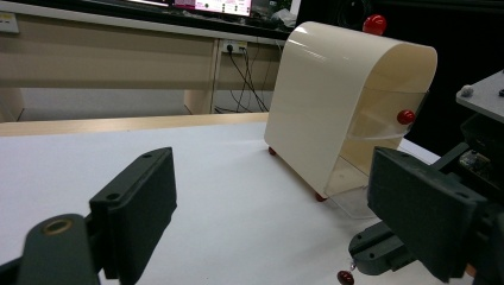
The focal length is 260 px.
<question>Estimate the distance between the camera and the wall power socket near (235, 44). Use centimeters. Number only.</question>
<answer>175.3</answer>
